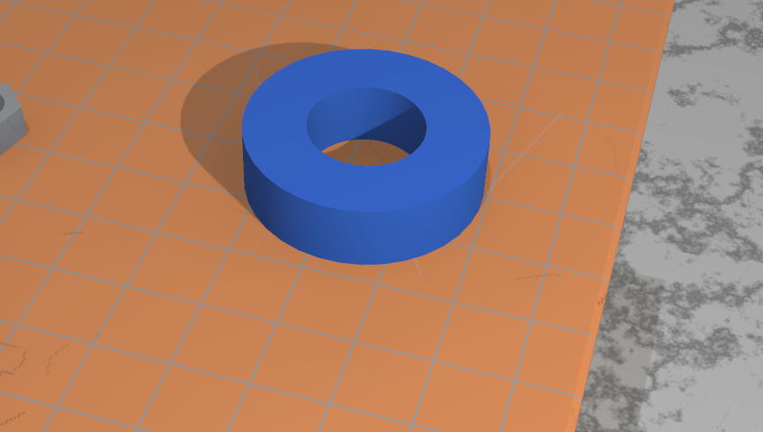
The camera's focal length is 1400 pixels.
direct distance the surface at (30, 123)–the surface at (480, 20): 14.2 centimetres.
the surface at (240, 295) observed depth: 35.2 centimetres.
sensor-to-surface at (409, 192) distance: 35.3 centimetres.
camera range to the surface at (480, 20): 43.8 centimetres.
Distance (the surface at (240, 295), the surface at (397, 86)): 7.5 centimetres.
